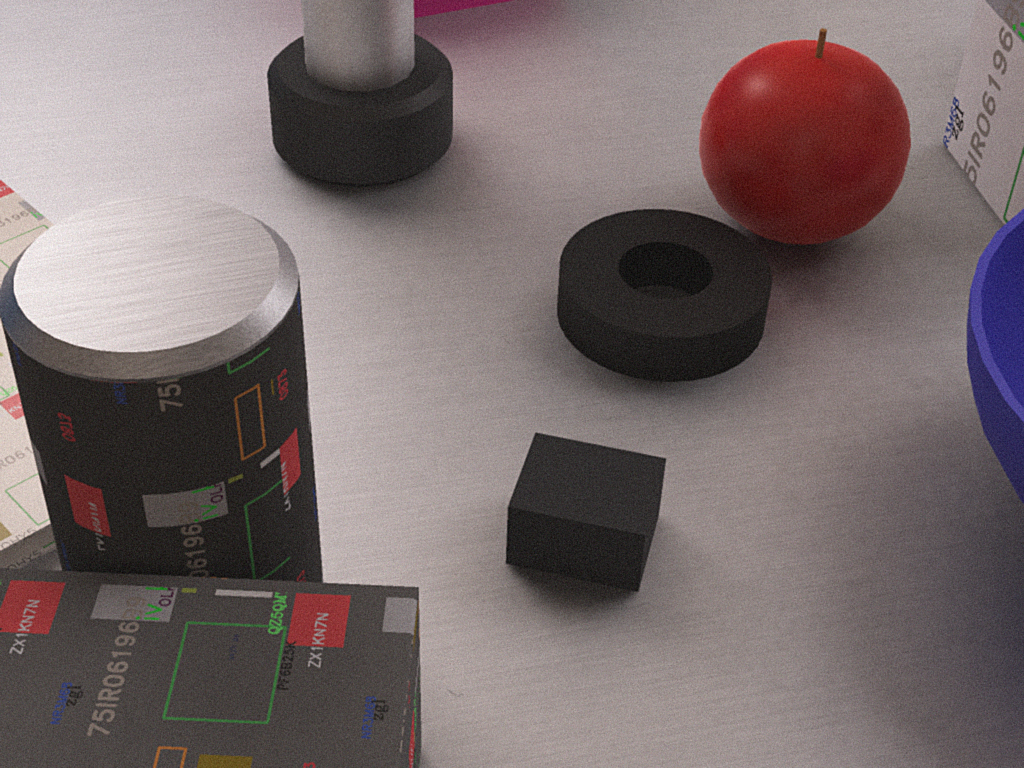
How much distance separates the camera from the spot at <281, 604>? Roughly is fine. Say it as you would aloud.
Thirty-five centimetres.
Which lies at the greater depth: the block at <585, 511> or the spot at <849, 138>?
The spot at <849, 138>.
the spot at <449, 559> vs the can at <167, 391>, which is further away
The spot at <449, 559>.
Depth check: which is nearer the camera, the spot at <344, 647> or the spot at <349, 478>?
The spot at <344, 647>.
In this image, which is closer: the spot at <390, 325> or the spot at <36, 471>?
The spot at <36, 471>.
